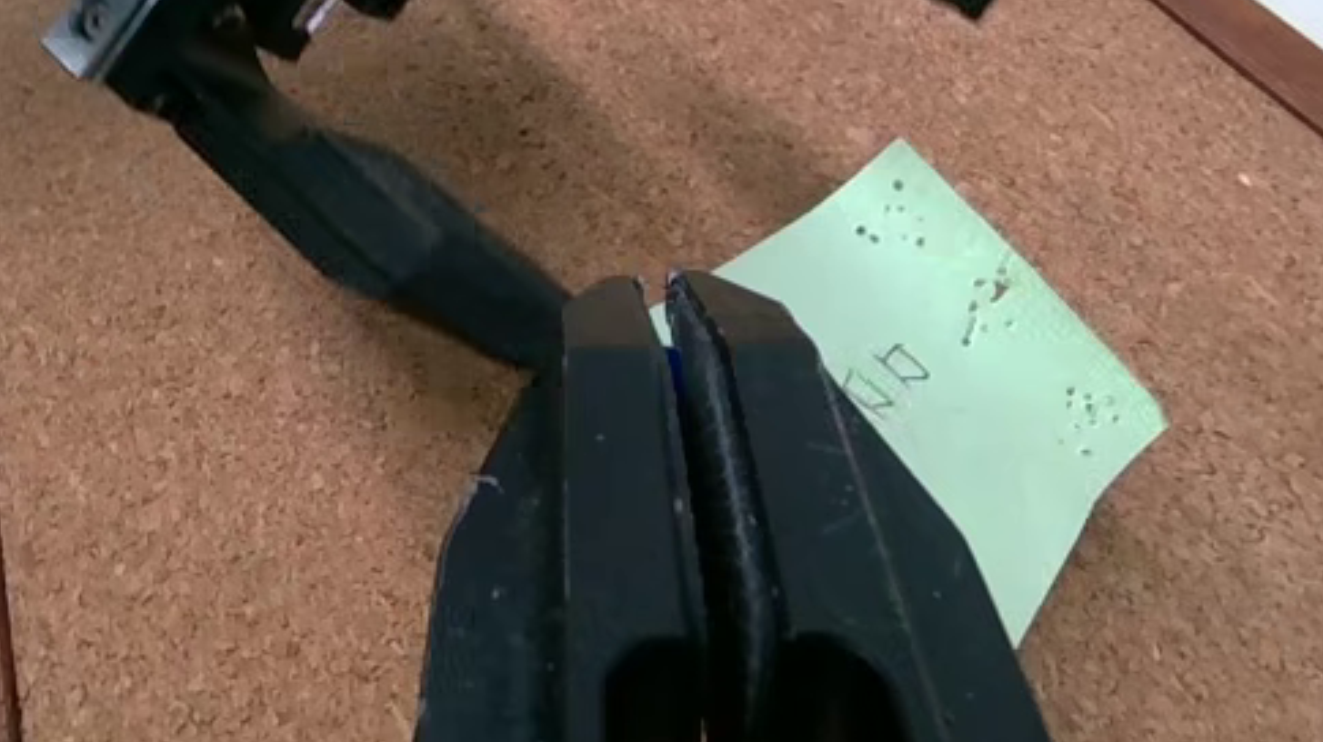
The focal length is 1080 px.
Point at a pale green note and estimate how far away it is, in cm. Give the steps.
Position in the image: (1002, 402)
Endpoints: (828, 199), (1084, 522)
Span in the image = √((1084 − 828)² + (522 − 199)²) = 412 px
Physical span ≈ 6.5 cm
Distance = focal length × physical span ÷ span in the image = 1080 × 6.5 ÷ 412 = 17.0 cm
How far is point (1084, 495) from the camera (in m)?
0.162
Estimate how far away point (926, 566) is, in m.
0.063
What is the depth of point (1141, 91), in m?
0.224
